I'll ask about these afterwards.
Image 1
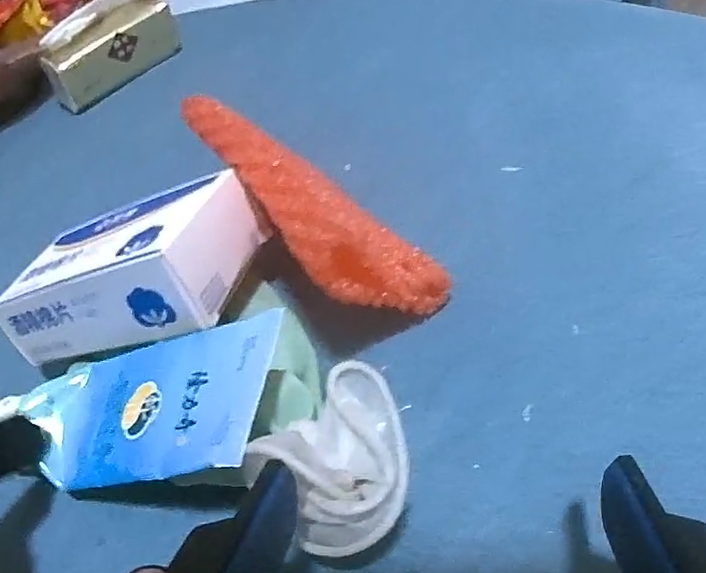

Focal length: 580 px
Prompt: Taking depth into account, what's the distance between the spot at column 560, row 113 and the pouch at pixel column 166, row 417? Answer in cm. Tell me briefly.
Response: Roughly 22.7 centimeters.

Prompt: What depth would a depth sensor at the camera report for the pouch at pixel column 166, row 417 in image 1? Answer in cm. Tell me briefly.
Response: Looks like 15.1 centimeters.

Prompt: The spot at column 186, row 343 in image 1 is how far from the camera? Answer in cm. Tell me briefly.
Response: I'd say 16.5 centimeters.

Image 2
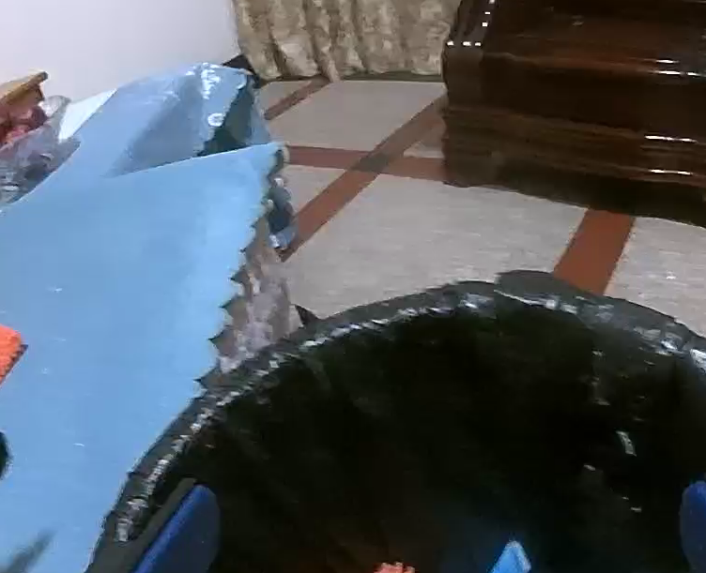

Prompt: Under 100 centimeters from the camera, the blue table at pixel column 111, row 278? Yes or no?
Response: Yes

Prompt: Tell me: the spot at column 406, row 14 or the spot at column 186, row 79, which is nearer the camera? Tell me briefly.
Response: Going with the spot at column 186, row 79.

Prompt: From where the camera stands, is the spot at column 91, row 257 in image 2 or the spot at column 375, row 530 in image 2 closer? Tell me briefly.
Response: The spot at column 375, row 530 in image 2, it seems.

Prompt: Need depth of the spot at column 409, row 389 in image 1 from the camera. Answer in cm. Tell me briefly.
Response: That's 17.8 centimeters.

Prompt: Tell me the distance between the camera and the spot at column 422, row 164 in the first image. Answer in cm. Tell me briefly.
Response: Approximately 26.2 centimeters.

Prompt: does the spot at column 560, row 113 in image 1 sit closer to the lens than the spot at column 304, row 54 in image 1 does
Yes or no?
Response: Yes

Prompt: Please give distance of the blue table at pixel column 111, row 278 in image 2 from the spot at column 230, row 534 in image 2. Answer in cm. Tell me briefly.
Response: Estimated: 29.1 centimeters.

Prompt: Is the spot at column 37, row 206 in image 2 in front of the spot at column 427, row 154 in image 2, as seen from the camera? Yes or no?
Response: Yes

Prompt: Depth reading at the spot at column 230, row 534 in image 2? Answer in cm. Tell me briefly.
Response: Approximately 30.1 centimeters.

